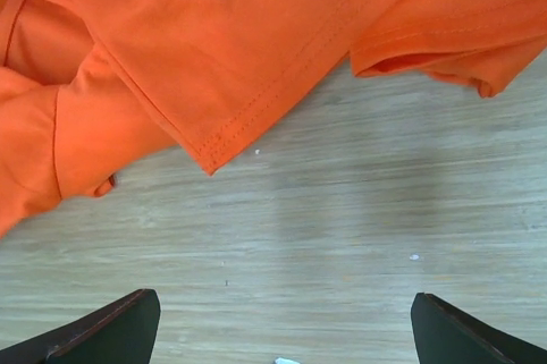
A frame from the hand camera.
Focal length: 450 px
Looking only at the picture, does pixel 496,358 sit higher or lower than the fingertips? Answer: lower
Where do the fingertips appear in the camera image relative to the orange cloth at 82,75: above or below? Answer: below
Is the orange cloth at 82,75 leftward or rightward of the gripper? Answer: left
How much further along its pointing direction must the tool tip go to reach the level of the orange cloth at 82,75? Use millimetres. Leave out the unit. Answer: 134
